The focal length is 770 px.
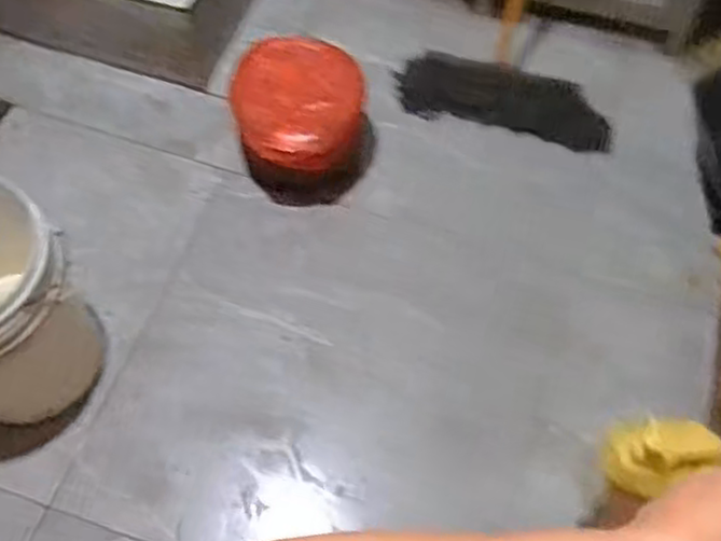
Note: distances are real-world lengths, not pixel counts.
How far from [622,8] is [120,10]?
1289mm

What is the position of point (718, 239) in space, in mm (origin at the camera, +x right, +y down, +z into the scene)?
(807, -68, 1715)

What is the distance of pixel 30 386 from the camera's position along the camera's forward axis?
161.7 cm

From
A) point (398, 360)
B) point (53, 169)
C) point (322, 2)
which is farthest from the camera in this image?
point (322, 2)

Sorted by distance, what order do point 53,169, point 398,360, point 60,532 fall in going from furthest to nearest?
point 53,169 → point 398,360 → point 60,532

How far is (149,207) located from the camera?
6.033ft

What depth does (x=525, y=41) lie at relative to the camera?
2.071m

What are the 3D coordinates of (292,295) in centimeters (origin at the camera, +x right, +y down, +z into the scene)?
(-14.9, 5.8, 169.9)

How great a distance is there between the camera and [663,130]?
1773mm

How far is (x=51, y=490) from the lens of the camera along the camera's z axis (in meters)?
1.489

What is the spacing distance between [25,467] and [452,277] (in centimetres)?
97.6

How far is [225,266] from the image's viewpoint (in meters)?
1.730

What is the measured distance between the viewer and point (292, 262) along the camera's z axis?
174.8 centimetres

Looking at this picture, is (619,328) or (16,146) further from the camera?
(16,146)

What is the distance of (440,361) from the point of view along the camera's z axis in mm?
1669

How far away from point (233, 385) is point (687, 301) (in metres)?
1.007

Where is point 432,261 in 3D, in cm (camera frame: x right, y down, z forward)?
(16.8, -2.0, 177.8)

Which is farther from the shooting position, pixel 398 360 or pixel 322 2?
pixel 322 2

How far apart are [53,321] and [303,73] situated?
0.773 metres

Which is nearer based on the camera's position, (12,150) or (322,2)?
(12,150)

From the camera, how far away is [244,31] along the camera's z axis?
2318mm

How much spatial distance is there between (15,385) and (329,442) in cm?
65.9

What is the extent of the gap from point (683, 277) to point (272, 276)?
0.926m
